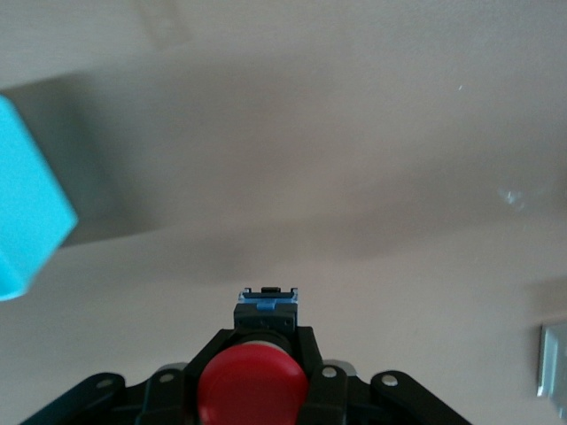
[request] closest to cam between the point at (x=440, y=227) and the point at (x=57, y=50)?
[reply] the point at (x=57, y=50)
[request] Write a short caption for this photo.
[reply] A robot gripper's view of a plain surface, with objects partly visible at the left and right edges.
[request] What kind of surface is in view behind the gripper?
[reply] It is a plain, smooth grey-beige surface with soft shadows across it.
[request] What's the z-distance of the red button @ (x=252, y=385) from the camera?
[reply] 105 millimeters
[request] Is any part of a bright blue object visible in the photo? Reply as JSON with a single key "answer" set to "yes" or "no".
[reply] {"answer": "yes"}
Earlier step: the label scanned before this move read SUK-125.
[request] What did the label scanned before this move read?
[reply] The label read SUK-125.
